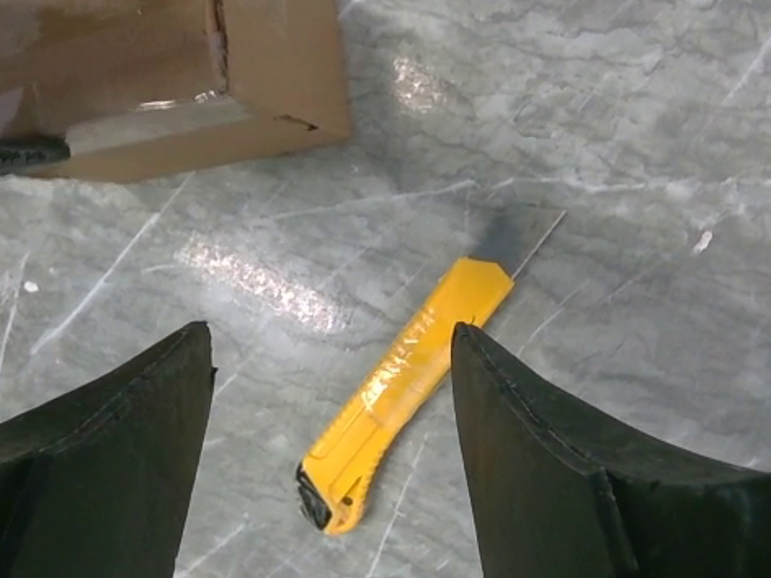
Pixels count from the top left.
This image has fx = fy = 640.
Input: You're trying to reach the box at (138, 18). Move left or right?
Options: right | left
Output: left
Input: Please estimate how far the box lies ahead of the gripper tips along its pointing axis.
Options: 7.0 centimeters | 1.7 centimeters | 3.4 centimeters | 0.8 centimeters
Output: 7.0 centimeters
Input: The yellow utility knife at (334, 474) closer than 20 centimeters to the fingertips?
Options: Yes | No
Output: Yes
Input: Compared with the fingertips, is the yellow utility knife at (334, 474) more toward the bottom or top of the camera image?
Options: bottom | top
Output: bottom
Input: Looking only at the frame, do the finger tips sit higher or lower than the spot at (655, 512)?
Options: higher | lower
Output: higher
